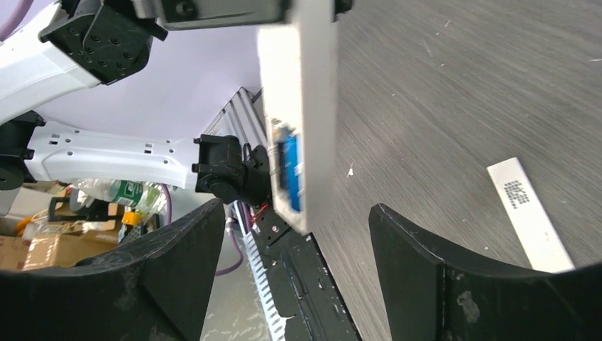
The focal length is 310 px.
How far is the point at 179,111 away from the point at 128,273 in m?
0.733

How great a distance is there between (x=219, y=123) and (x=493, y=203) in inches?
24.31

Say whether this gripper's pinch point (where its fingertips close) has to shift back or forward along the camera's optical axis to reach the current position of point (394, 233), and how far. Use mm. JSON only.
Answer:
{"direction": "back", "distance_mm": 42}

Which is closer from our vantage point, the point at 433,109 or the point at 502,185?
the point at 502,185

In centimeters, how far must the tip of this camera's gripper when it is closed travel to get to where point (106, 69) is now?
22.7

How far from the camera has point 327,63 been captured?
0.405 feet

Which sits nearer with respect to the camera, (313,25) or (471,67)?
(313,25)

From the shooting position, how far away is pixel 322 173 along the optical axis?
14.7cm

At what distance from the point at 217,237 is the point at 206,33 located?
615 mm

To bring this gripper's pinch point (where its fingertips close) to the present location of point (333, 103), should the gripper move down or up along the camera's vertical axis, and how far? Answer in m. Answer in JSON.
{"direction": "up", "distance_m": 0.046}

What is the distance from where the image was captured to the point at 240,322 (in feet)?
1.597

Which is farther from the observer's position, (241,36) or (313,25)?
(241,36)

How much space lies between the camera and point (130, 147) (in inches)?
15.96

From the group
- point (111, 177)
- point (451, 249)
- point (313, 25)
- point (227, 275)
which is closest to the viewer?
point (451, 249)

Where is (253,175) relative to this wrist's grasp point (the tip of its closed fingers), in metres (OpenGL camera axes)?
(-0.079, 0.011, -0.361)

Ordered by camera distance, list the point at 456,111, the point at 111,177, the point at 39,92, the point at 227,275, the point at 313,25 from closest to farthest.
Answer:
the point at 313,25
the point at 39,92
the point at 456,111
the point at 111,177
the point at 227,275

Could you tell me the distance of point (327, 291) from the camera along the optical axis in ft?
1.334

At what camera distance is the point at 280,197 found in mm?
166

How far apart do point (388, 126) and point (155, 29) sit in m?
0.308

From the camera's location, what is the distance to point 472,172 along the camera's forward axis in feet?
1.109

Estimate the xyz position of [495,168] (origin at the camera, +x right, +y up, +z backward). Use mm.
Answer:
(204, 4, -322)

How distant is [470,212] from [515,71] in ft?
0.552

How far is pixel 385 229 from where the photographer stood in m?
0.120

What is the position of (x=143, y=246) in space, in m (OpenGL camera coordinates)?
(-0.045, -0.021, -0.086)

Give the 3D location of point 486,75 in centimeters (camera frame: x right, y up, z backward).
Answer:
(21.9, 11.4, -36.2)

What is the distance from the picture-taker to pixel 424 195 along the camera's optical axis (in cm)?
36.5

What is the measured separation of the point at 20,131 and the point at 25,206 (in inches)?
125.97
